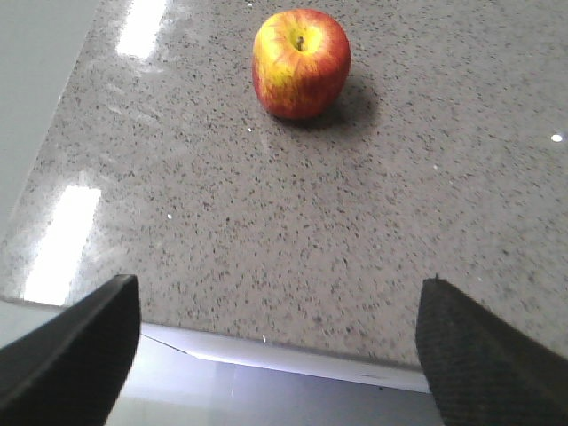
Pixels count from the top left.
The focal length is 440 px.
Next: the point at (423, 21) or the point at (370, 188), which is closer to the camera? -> the point at (370, 188)
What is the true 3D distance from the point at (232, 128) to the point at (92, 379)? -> 27 cm
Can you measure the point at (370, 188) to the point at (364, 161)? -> 2 cm
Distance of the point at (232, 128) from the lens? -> 34 cm
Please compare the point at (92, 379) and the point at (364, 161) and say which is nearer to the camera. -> the point at (92, 379)
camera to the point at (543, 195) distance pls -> 33 cm
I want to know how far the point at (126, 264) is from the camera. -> 29 cm
